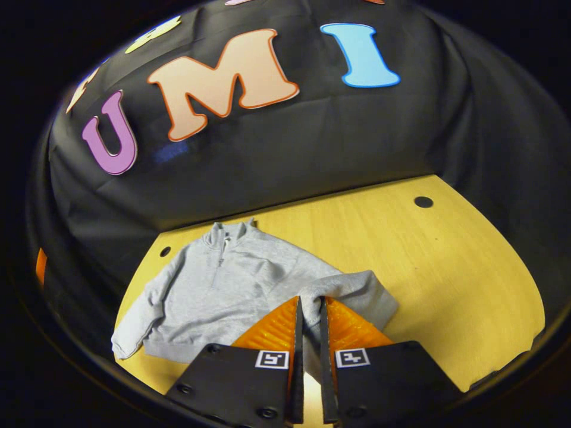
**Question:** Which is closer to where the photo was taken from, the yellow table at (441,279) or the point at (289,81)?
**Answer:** yellow table at (441,279)

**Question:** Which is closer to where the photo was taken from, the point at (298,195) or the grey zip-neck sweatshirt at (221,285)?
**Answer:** grey zip-neck sweatshirt at (221,285)

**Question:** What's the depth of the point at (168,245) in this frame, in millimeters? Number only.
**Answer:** 663

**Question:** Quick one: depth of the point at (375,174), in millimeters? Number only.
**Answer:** 512

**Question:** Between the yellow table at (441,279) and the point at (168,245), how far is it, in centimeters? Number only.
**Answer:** 87.0

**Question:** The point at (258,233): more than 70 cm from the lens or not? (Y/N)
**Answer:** N

